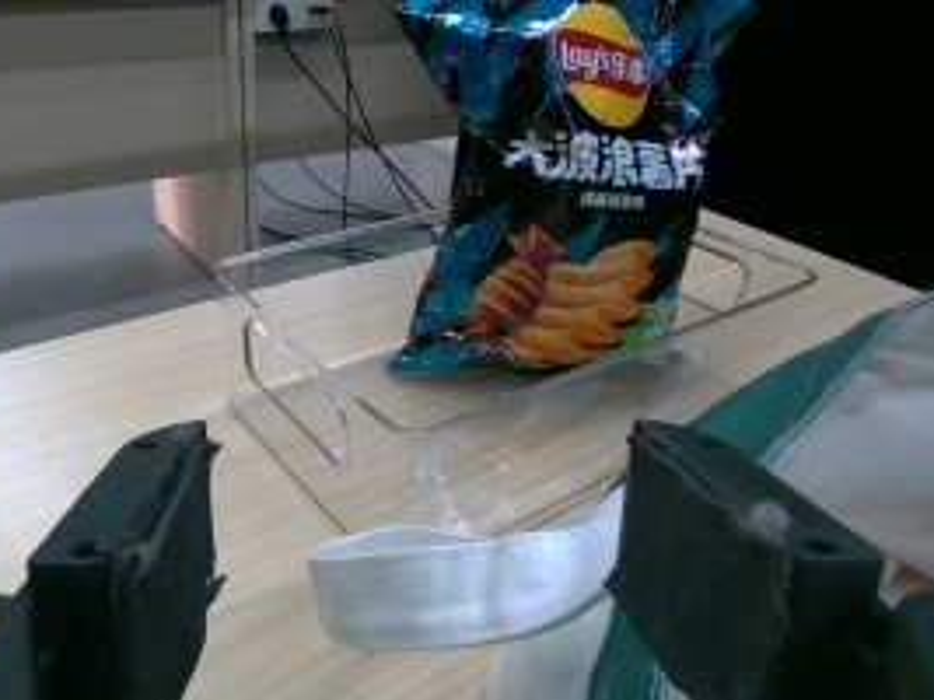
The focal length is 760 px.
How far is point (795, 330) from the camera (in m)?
0.485
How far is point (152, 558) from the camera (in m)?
0.076
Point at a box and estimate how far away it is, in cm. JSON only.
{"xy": [470, 449], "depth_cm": 28.1}
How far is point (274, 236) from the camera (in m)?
2.058
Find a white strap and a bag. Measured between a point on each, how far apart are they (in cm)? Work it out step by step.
White strap: pixel (418, 586), depth ≈ 18.1 cm
Bag: pixel (925, 425), depth ≈ 26.2 cm
Gap across the image ≈ 18.6 cm
Depth gap = 26.2 - 18.1 = 8.1 cm
Distance = √(gap across the image² + depth gap²) = √(18.6² + 8.1²) = 20.3 cm
